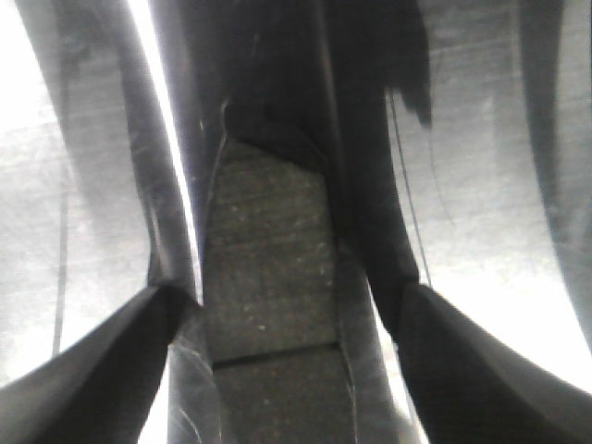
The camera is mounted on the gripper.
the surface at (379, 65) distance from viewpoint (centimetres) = 10.7
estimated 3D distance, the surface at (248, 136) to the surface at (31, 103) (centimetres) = 5.2
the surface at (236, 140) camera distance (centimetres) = 11.8
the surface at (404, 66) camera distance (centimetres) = 10.7
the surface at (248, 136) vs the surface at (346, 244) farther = surface at (248, 136)
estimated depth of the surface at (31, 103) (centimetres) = 11.0
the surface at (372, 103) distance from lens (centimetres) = 11.1
